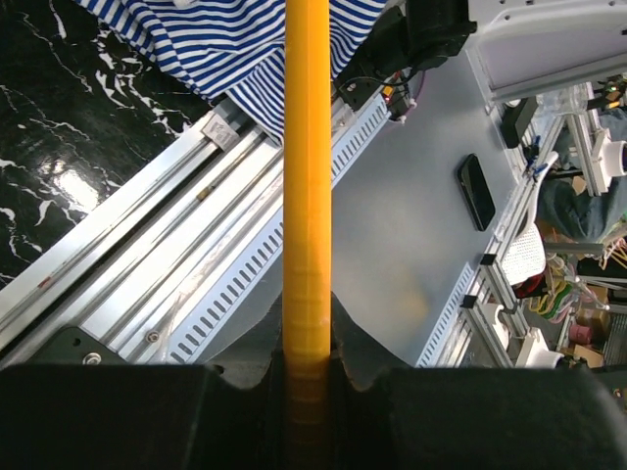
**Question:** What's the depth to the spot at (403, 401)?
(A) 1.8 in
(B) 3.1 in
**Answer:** A

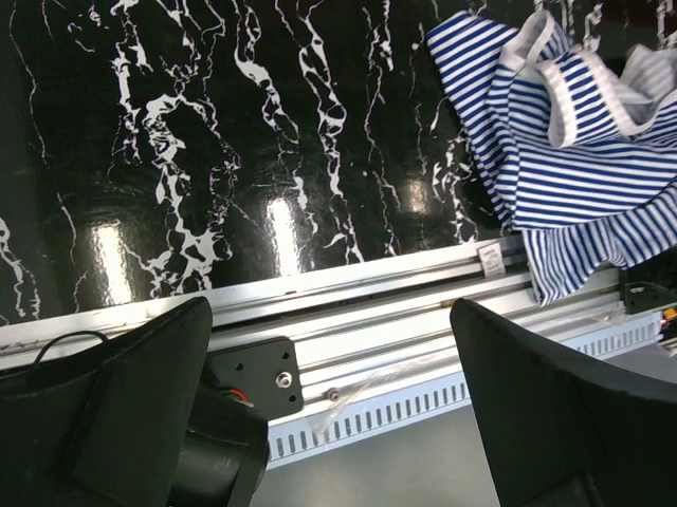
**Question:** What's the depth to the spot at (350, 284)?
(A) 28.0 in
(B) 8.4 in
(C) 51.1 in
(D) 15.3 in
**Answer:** D

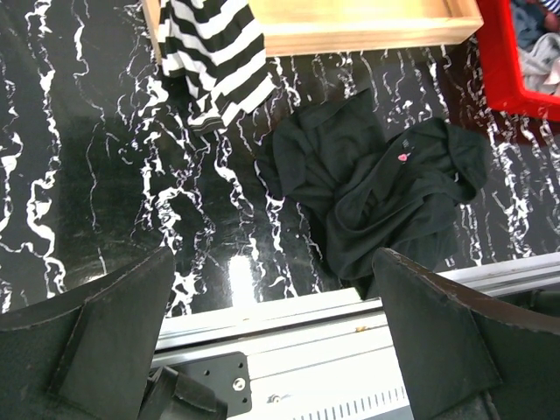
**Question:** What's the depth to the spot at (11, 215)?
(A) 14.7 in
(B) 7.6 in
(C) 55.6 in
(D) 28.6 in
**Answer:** A

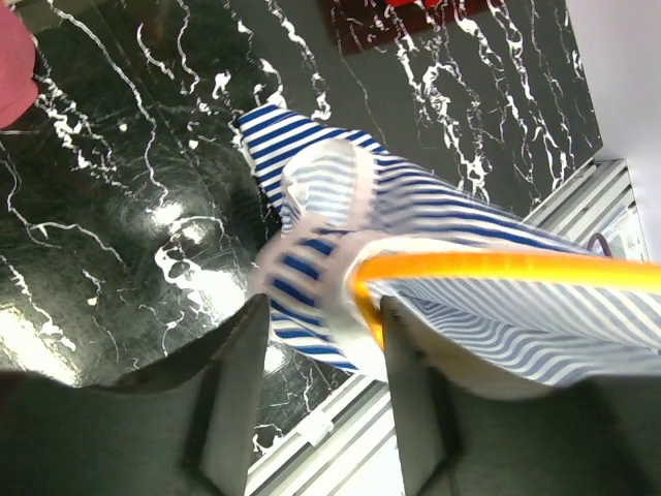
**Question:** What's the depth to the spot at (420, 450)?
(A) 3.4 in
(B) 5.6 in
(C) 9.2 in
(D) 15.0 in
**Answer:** A

